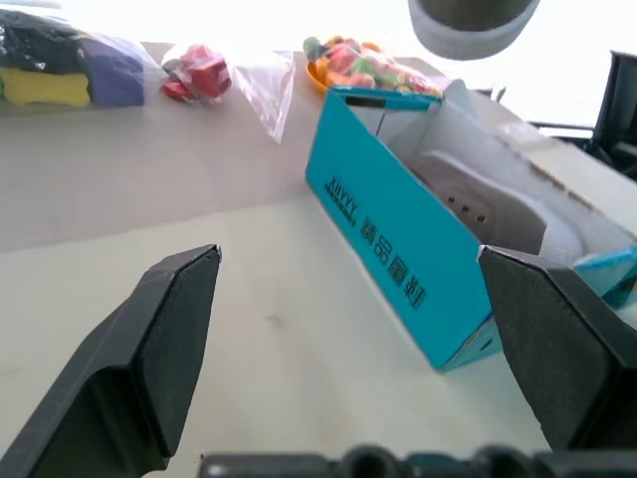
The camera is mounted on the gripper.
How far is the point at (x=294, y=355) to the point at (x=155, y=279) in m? Estimated: 0.171 m.
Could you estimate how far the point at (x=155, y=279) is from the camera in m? That's 0.075 m.
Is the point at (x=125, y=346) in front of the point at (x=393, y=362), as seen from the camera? Yes
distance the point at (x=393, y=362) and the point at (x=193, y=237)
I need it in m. About 0.165 m, straight-line.
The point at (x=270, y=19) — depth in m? It's 0.789 m away.
